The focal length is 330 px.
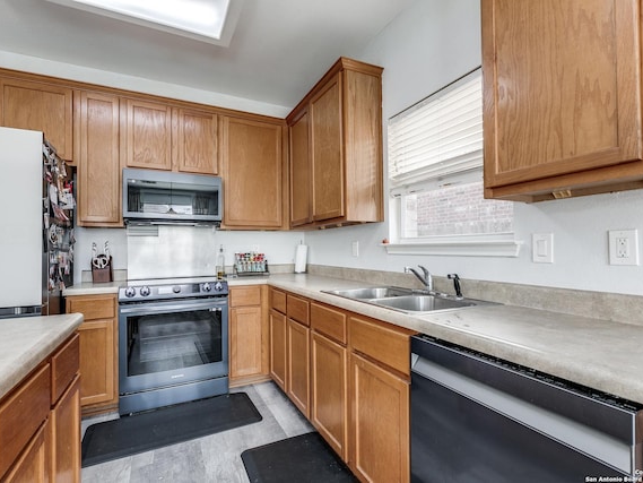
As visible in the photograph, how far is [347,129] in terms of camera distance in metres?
2.23

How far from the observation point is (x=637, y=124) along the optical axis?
85cm

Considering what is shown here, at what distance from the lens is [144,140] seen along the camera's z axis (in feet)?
9.19

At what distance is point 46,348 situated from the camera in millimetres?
976

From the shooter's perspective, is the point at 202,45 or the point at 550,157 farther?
the point at 202,45

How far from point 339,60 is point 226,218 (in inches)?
65.4

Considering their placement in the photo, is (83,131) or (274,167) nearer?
(83,131)

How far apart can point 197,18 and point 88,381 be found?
2441mm

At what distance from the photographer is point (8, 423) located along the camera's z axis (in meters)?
0.77

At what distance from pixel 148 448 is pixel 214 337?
84cm

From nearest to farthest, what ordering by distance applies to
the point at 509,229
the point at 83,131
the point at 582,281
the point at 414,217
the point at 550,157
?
the point at 550,157 < the point at 582,281 < the point at 509,229 < the point at 414,217 < the point at 83,131

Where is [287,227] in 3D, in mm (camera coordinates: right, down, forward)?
(-338, -136, 3339)

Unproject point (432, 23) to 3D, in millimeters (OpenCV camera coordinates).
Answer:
(637, -1255, 1926)

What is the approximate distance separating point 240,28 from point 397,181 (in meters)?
1.53

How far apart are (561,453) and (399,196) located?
1663 millimetres

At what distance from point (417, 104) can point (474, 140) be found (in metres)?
0.50

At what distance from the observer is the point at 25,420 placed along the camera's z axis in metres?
0.86

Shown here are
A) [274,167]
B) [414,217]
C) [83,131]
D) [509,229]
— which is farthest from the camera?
[274,167]

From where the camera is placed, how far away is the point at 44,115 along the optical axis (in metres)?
2.51

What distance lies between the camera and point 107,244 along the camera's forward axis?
288 centimetres

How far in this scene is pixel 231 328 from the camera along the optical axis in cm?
274

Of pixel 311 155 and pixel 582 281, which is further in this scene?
pixel 311 155

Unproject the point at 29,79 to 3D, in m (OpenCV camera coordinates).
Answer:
(-2.16, -1.20, 2.47)
